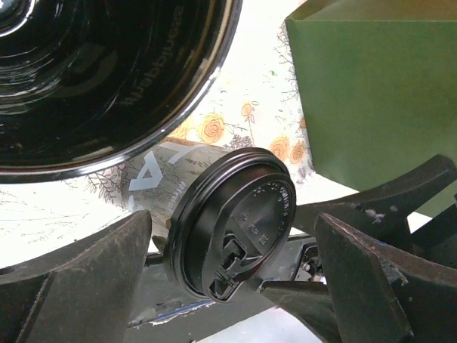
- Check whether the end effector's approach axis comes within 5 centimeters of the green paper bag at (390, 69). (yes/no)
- No.
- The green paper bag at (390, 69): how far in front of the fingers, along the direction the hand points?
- 0.141 meters.
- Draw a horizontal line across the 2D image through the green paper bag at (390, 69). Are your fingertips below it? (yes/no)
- Yes.
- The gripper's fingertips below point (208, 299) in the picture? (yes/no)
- No.
